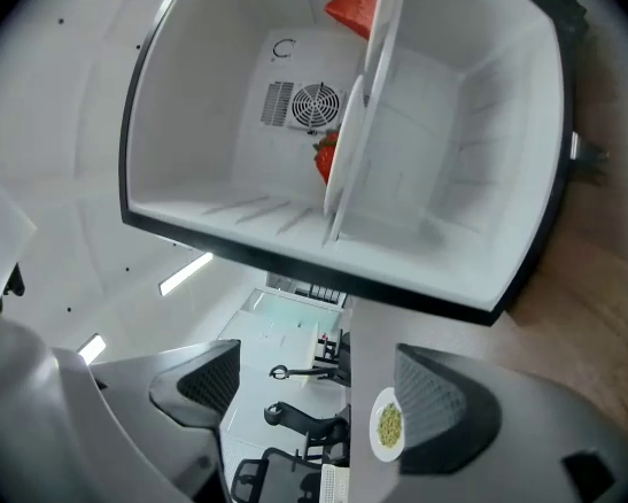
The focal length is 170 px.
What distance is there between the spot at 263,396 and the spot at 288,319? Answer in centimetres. 166.9 cm.
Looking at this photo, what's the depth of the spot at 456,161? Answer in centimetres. 22.1 cm.
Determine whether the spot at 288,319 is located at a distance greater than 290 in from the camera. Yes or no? No.
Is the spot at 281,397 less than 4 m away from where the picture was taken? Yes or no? Yes.
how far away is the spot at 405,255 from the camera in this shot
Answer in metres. 0.169 m.
